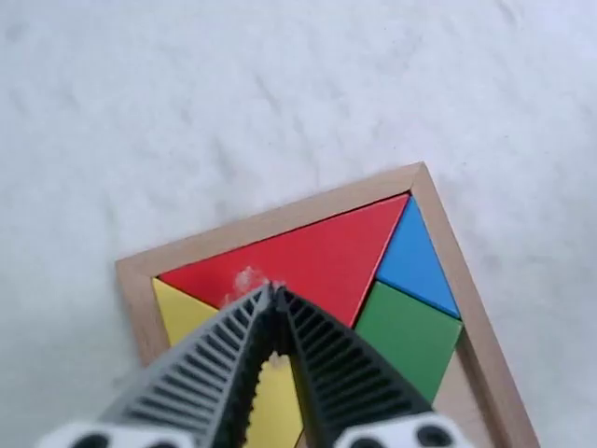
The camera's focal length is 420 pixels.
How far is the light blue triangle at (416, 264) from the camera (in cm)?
15.6
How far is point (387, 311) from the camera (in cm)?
14.3
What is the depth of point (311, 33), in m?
0.17
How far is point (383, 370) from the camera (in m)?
0.09
